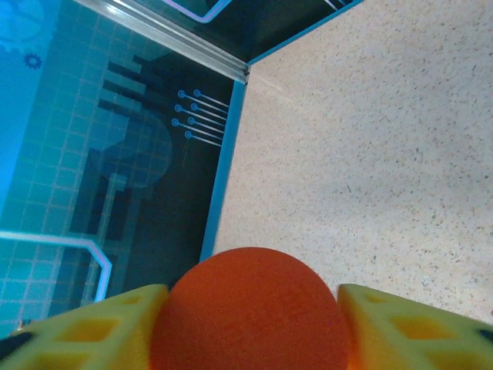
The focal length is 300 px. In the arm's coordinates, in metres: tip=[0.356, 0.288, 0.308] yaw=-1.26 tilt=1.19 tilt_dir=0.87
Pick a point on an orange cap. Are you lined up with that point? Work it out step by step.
Orange cap: at (250, 308)
Where the gripper would land if it went straight down: (252, 300)
Gap right in the picture ≈ 0.012 m
Gap up in the picture ≈ -0.003 m
Picture right, in the arm's axes = (cos(yaw), sin(yaw)) = (cos(-1.26), sin(-1.26)) = (0.306, -0.952)
Picture up, in the arm's axes = (-sin(yaw), cos(yaw)) = (0.952, 0.306)
Move = gap right · picture right + gap up · picture up = 0.012 · (0.306, -0.952) + (-0.003) · (0.952, 0.306) = (0.001, -0.012) m
Target = tip + move = (0.356, 0.288) + (0.001, -0.012) = (0.357, 0.276) m
Distance to move = √(0.001² + (-0.012)²) = 0.012 m
Lined up (within 0.02 m)? 0.012 < 0.02, so yes
